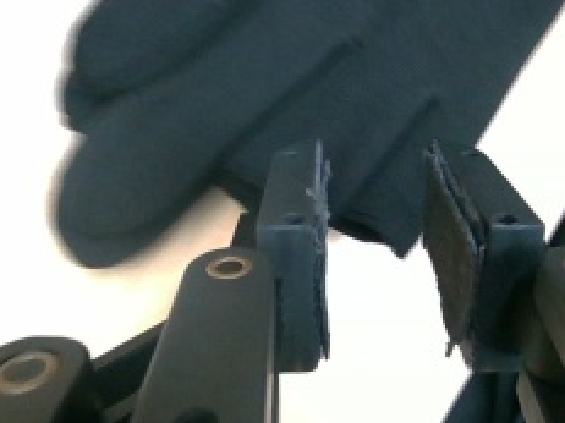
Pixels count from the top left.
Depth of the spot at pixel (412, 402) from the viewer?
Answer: approximately 163 millimeters
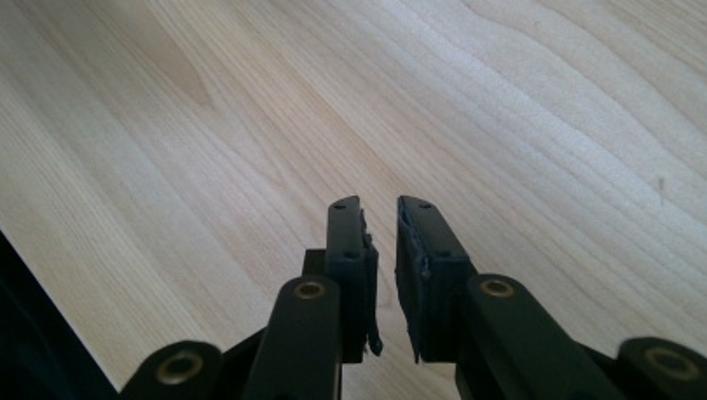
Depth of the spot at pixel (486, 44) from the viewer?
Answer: approximately 153 millimeters
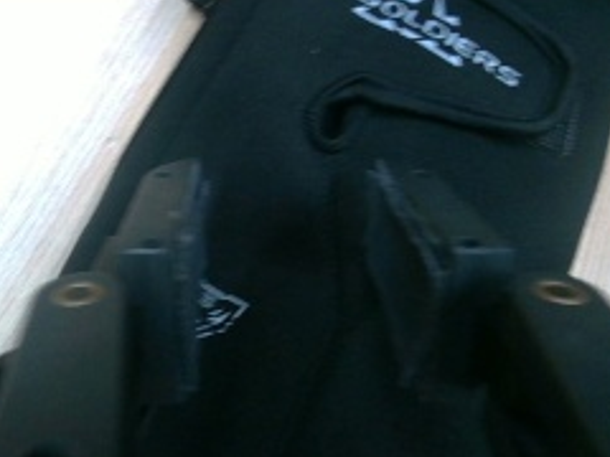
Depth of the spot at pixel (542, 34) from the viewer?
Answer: approximately 139 millimeters
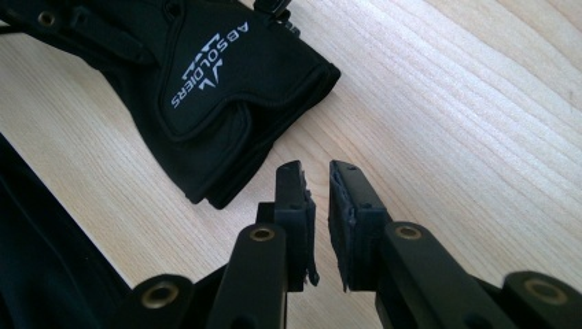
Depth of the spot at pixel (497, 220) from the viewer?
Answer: approximately 135 millimeters
